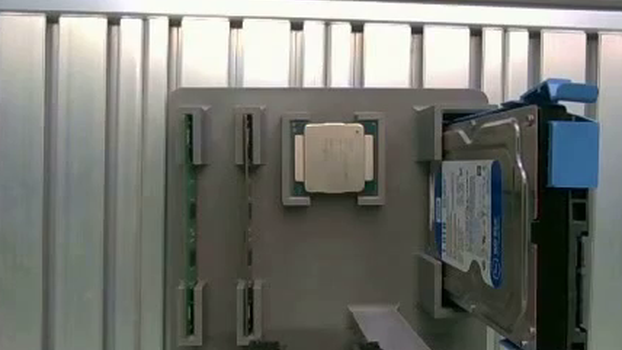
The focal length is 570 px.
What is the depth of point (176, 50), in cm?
37.8
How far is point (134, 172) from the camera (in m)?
0.374
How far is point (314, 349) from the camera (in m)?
0.372
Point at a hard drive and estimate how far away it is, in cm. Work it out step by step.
Position in the image: (516, 173)
Endpoints: (505, 336), (519, 103)
Size in the image = sqrt((519 - 505)^2 + (336 - 103)^2) = 233 px
Actual size: about 10.3 cm
Distance = focal length * actual size / size in the image = 570 * 10.3 / 233 = 25.2 cm
